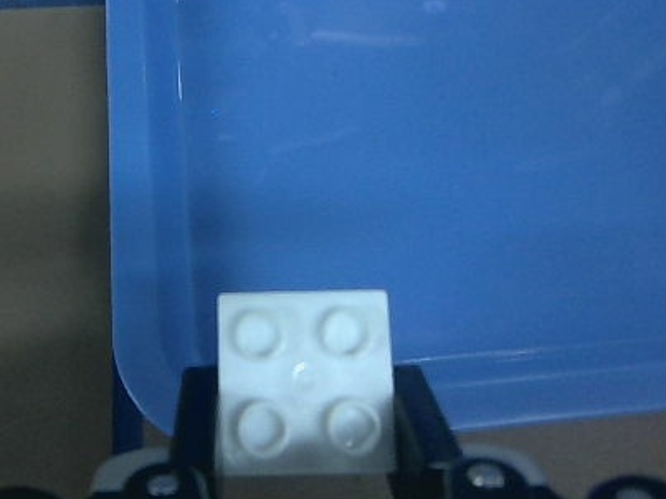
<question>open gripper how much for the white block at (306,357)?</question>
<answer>Around 0.031 metres, I'd say.</answer>
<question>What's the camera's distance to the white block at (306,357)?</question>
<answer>Looks like 0.135 metres.</answer>
